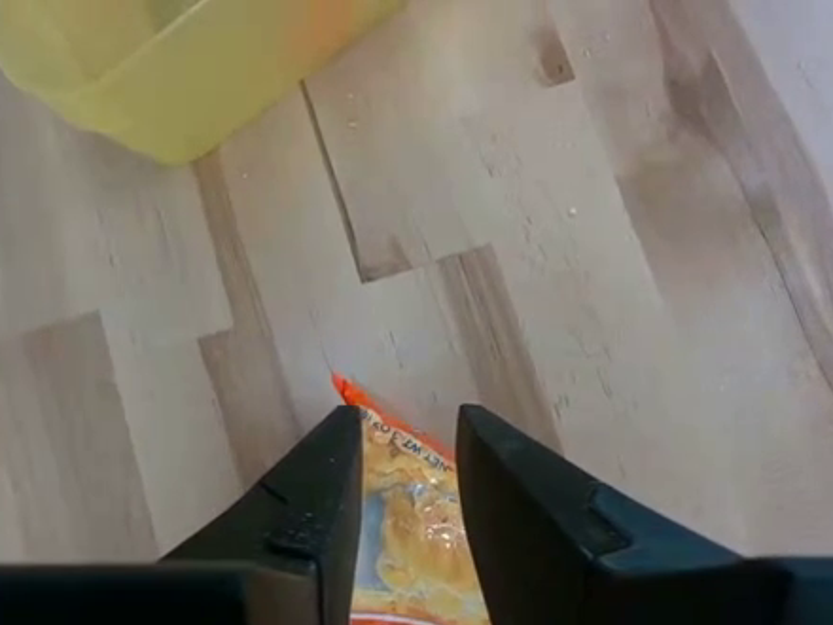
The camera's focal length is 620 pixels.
What is the remaining forward travel for the fingers to reach the orange packet at (409, 567)? No need to be exact.
=> ~1 in
